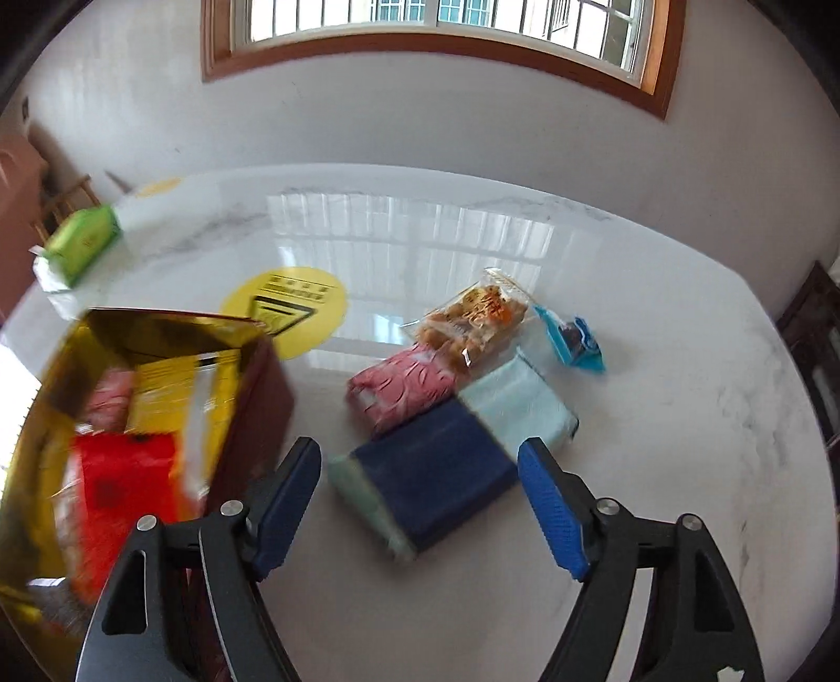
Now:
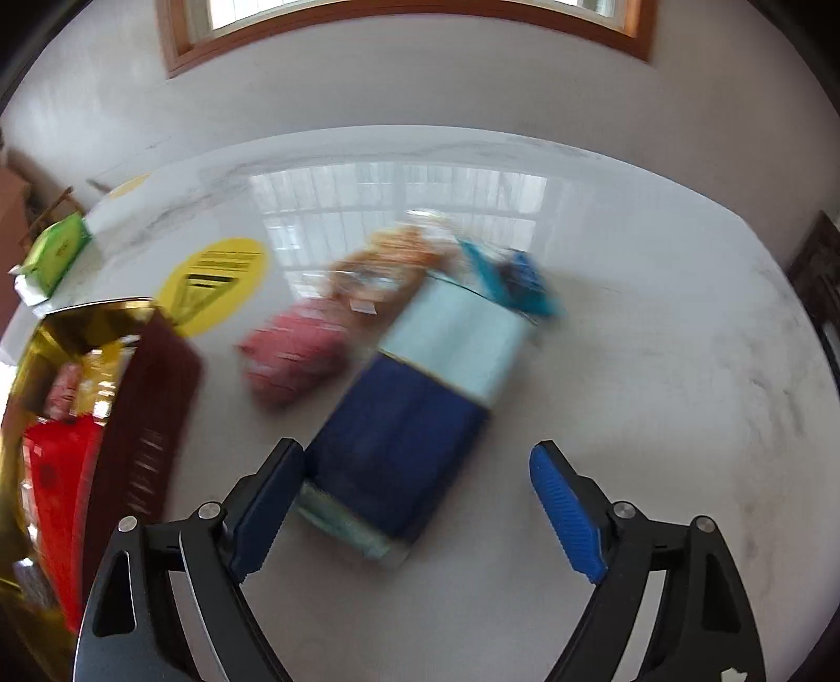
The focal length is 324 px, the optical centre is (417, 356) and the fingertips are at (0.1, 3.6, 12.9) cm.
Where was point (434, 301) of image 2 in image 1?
[509, 367]
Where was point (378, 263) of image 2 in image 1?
[470, 317]
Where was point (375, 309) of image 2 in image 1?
[469, 360]
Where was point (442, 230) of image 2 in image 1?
[511, 289]
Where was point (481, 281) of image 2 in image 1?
[550, 344]
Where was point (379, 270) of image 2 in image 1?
[471, 324]
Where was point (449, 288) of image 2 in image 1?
[523, 363]
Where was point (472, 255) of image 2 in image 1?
[545, 321]
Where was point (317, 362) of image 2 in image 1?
[431, 402]
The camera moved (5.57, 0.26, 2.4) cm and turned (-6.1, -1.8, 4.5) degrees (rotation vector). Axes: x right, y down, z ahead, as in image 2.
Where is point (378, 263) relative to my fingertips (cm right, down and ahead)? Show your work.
Match in image 1: (470, 317)
Lens distortion: small
Without the rotation = (470, 317) rotated by (6.1, 1.8, -4.5) degrees = (477, 277)
Parallax in x = 477 - 378 = 99 px
Pixels from centre = 477 - 417 = 60 px
Depth = (focal length * move right - pixels from centre * move ahead) / parallax = (324 * 5.57 - 60 * 2.4) / 99 = (1804.68 - 144) / 99 = 1660.68 / 99 = 16.8 cm
Right of the camera ≈ -2.1 cm
Down from the camera ≈ -5.0 cm
Offset = (right, down, depth) - fingertips = (-2.1, -5.0, 16.8) - (0.1, 3.6, 12.9) = (-2.2, -8.6, 3.9) cm
Between the fingers? no
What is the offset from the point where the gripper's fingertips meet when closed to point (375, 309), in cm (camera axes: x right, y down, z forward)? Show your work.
Match in image 1: (469, 360)
Lens distortion: small
Without the rotation = (469, 360) rotated by (6.1, 1.8, -4.5) degrees = (479, 321)
Parallax in x = 479 - 375 = 104 px
Pixels from centre = 479 - 417 = 62 px
Depth = (focal length * move right - pixels from centre * move ahead) / parallax = (324 * 5.57 - 62 * 2.4) / 104 = (1804.68 - 148.8) / 104 = 1655.88 / 104 = 15.9 cm
Right of the camera = (x - centre x) * depth / focal length = (375 - 417) * 15.9 / 324 = -2.1 cm
Down from the camera = (y - centre y) * depth / focal length = (309 - 356) * 15.9 / 324 = -2.3 cm
Offset = (right, down, depth) - fingertips = (-2.1, -2.3, 15.9) - (0.1, 3.6, 12.9) = (-2.2, -5.9, 3.0) cm
Between the fingers? no
